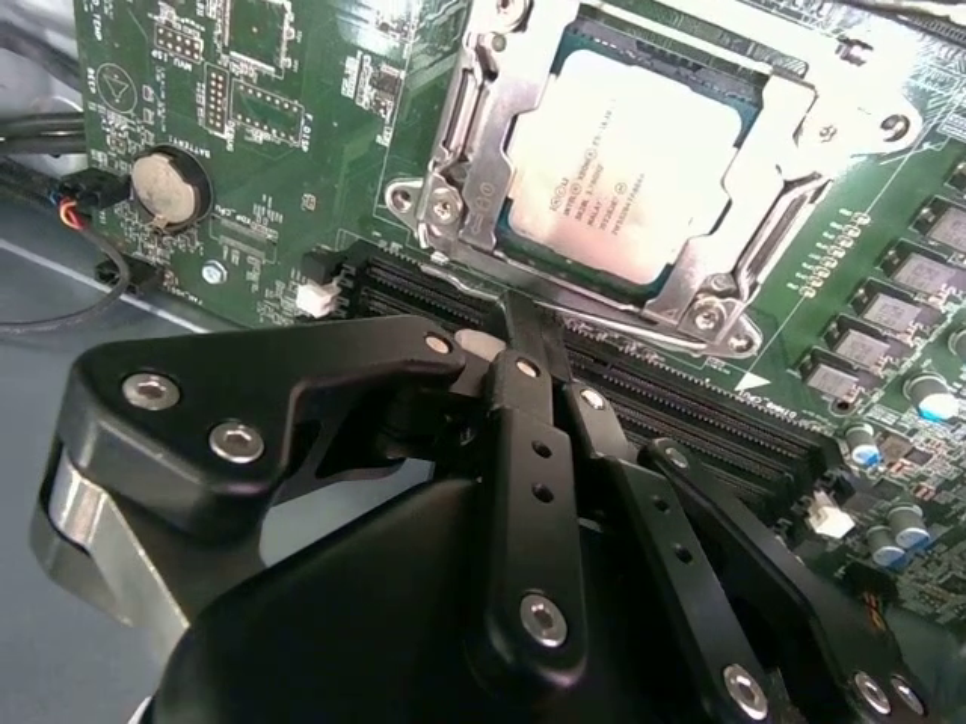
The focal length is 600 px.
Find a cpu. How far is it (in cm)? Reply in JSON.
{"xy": [634, 160], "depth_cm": 12.9}
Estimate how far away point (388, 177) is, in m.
0.154
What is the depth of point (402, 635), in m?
0.064
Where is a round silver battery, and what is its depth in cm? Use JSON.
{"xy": [166, 186], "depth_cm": 16.6}
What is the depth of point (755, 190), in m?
0.127
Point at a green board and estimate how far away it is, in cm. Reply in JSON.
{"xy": [272, 91], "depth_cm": 15.0}
